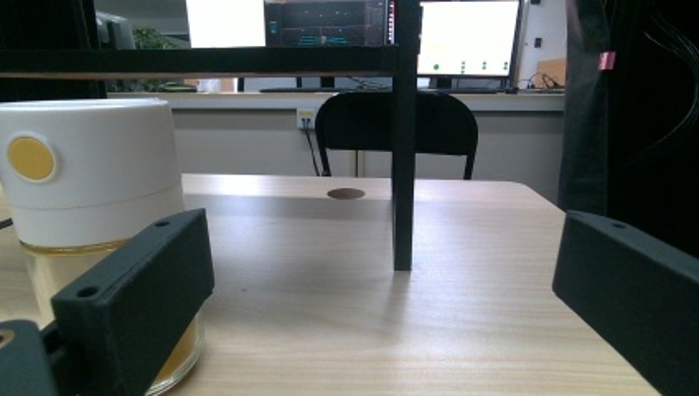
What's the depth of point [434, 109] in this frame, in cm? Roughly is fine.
95 cm
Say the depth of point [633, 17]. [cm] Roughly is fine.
109 cm
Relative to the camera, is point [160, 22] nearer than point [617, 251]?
nope
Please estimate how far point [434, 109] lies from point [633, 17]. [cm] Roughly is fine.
73 cm
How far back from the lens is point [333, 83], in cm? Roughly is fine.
197 cm
